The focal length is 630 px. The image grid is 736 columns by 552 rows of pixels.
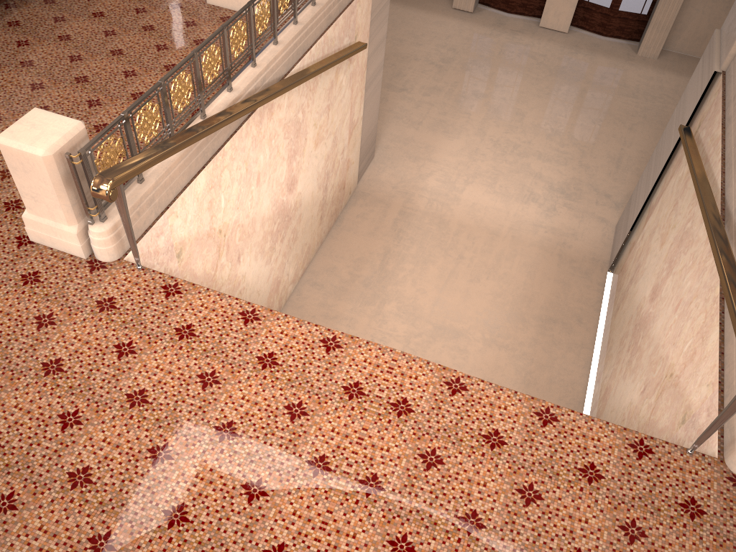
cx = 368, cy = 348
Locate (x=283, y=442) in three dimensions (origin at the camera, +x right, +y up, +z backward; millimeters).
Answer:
(-475, -527, -3559)

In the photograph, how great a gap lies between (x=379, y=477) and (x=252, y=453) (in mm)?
710

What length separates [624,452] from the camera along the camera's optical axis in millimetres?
3694

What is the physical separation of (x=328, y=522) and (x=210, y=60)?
141 inches

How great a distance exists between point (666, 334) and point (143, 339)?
4298 millimetres

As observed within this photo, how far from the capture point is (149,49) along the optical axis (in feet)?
19.7

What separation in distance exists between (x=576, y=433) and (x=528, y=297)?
16.5ft

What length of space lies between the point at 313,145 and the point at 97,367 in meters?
4.34

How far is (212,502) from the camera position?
130 inches

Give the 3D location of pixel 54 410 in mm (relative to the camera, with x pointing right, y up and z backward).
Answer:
(-1768, -346, -3569)

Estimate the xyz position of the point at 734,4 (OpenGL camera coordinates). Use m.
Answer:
(4.06, 3.81, -7.02)

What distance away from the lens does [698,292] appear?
504 centimetres

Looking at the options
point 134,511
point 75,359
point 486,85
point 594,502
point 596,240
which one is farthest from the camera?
point 486,85

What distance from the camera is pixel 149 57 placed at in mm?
5927

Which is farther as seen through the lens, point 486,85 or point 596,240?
point 486,85

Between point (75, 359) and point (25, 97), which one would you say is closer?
point (75, 359)

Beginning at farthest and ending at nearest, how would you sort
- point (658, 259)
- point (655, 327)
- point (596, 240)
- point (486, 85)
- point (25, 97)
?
point (486, 85)
point (596, 240)
point (658, 259)
point (655, 327)
point (25, 97)

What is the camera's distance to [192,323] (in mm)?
4026

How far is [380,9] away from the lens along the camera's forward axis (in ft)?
26.4

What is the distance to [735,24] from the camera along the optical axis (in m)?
6.66

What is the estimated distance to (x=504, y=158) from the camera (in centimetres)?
1048

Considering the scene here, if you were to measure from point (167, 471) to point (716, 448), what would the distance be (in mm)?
3182

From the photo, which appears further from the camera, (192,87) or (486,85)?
(486,85)
